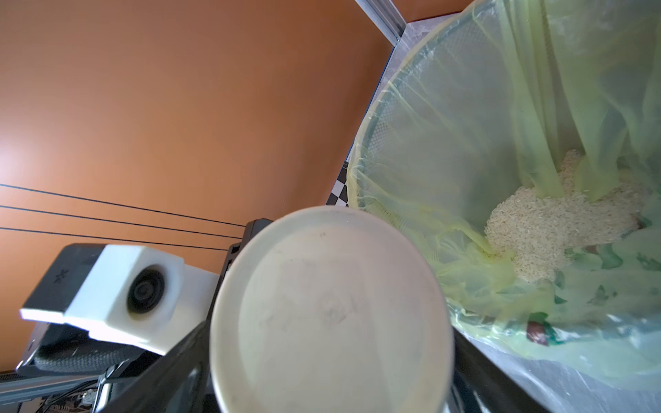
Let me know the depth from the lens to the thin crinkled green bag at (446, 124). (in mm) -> 264
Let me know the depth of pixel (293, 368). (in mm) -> 72
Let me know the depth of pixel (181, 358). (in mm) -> 75
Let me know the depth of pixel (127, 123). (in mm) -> 431
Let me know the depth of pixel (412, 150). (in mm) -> 272
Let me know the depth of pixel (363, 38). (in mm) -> 616
